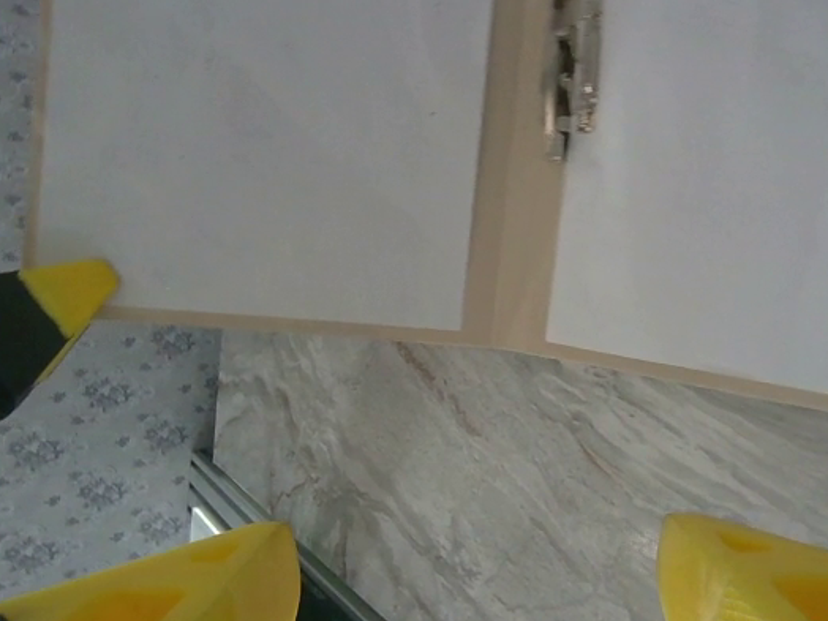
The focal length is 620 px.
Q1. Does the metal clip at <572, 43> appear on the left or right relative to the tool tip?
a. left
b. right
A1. b.

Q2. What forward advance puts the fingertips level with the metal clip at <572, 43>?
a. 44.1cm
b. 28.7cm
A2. b.

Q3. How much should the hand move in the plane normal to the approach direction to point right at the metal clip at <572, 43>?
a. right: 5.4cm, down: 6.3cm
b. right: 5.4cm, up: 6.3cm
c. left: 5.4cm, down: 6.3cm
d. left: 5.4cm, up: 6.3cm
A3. b.

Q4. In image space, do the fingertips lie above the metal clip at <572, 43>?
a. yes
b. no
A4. b.

